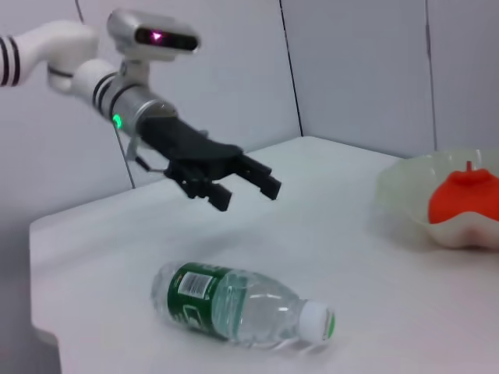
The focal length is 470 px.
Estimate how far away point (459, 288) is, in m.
0.44
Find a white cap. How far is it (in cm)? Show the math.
Location: (316, 322)
Opposite edges: (309, 342), (323, 303)
Apparent span = √((323 − 309)² + (342 − 303)²) = 41 px
Real span ≈ 3.3 cm
Depth = focal length × real span / apparent span = 470 × 3.3 / 41 = 37.8 cm
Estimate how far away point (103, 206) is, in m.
0.87
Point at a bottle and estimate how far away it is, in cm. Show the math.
Location: (243, 307)
Opposite edges: (233, 341), (252, 273)
Apparent span = √((252 − 233)² + (341 − 273)²) = 71 px
Real span ≈ 6.0 cm
Depth = focal length × real span / apparent span = 470 × 6.0 / 71 = 39.7 cm
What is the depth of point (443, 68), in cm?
67.7
